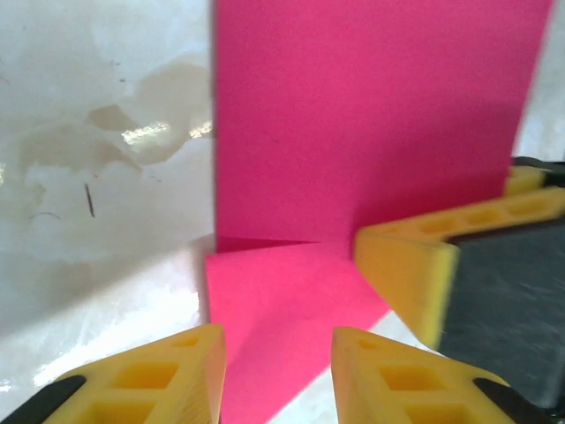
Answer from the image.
> How far is point (262, 236) located from point (146, 288)? (in cm)
4
> Distance of point (15, 117) from the lens? (in cm)
9
> If you measured straight from point (105, 270) to point (169, 143) with a ruler, what would you get? (in cm)
5
> Identify the one closer to the camera: point (104, 248) or point (262, 236).
point (104, 248)
> Range to point (146, 288)? (in cm)
12
